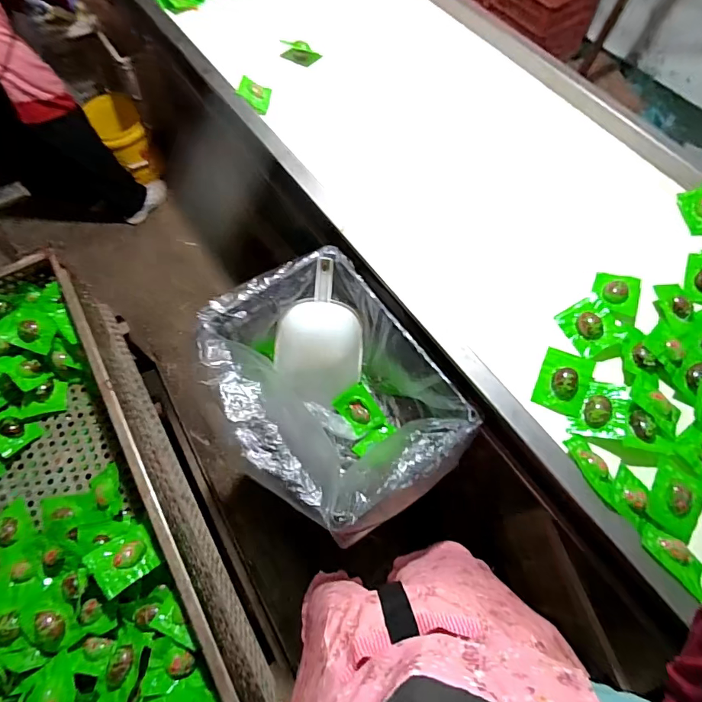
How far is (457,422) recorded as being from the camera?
0.708m

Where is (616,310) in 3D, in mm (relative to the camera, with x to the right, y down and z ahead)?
(479, -74, 775)

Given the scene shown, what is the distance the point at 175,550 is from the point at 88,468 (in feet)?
1.079

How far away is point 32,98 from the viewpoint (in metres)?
1.286

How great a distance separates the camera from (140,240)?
5.930 ft

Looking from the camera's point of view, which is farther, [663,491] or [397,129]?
[397,129]

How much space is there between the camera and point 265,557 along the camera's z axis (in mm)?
1164

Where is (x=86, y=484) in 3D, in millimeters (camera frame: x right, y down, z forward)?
(-514, 261, 834)

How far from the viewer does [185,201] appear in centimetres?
179.9

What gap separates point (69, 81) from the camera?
198.5cm

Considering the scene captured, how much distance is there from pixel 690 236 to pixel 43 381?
4.472ft

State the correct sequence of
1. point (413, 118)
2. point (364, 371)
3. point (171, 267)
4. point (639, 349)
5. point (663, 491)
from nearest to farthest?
point (663, 491)
point (639, 349)
point (364, 371)
point (413, 118)
point (171, 267)

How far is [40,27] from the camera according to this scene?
1.719 metres

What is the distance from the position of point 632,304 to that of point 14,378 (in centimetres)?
119.7

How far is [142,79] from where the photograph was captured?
59.64 inches

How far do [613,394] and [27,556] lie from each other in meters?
1.018

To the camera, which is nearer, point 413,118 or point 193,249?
point 413,118

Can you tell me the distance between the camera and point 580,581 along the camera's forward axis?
0.800 metres

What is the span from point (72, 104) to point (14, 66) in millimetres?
232

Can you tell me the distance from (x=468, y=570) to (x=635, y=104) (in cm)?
217.6

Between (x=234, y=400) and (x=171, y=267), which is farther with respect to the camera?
(x=171, y=267)

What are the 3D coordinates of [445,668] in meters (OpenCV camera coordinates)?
(0.056, 0.190, 0.257)

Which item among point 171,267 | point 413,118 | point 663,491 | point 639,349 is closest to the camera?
point 663,491
